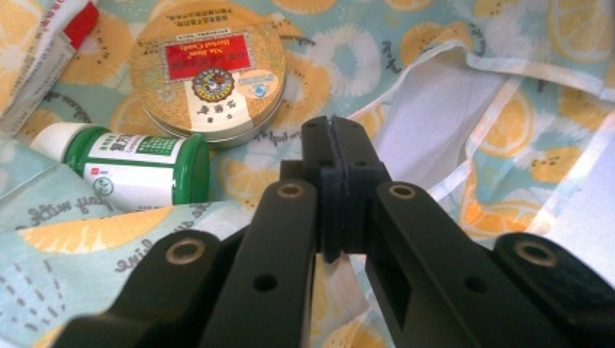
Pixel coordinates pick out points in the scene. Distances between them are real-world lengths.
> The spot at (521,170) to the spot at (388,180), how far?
approx. 12.3 centimetres
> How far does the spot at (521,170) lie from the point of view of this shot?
approx. 17.1 centimetres
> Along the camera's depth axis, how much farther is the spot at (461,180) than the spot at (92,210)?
approx. 6.4 centimetres
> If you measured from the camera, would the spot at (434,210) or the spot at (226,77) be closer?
the spot at (434,210)
